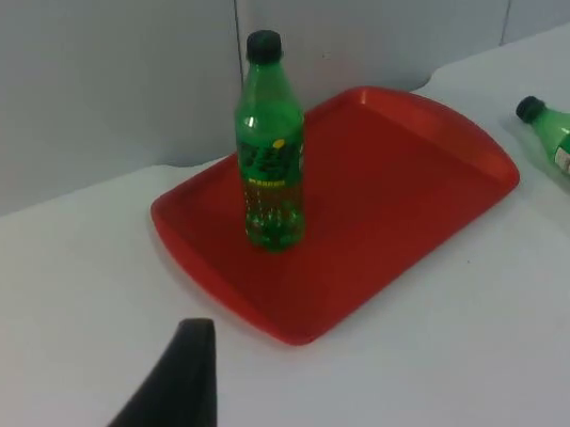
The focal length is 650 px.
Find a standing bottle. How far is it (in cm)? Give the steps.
Location: (270, 172)
Endpoints: (236, 142), (303, 139)
Size in the image = √((303 - 236)² + (142 - 139)²) = 67 px
Actual size ≈ 6.2 cm
Distance = focal length · actual size / size in the image = 650 · 6.2 / 67 = 60.1 cm
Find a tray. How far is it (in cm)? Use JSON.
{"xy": [399, 183], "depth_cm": 75.5}
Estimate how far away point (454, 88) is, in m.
0.890
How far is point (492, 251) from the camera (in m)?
0.671
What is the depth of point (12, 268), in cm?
70.9
